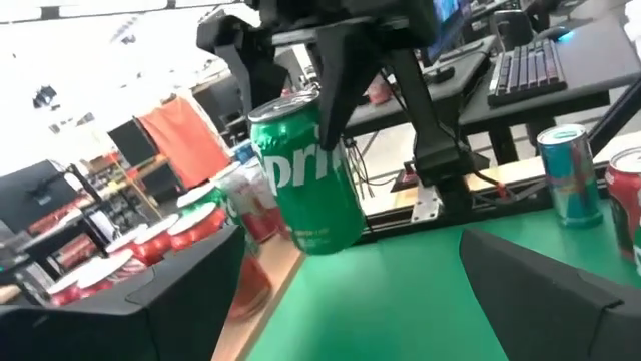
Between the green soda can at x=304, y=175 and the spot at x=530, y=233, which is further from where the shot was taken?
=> spot at x=530, y=233
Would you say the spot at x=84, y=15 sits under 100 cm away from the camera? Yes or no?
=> no
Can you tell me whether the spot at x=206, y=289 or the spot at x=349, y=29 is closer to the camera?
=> spot at x=206, y=289
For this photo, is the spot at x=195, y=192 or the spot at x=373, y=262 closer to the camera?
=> spot at x=195, y=192
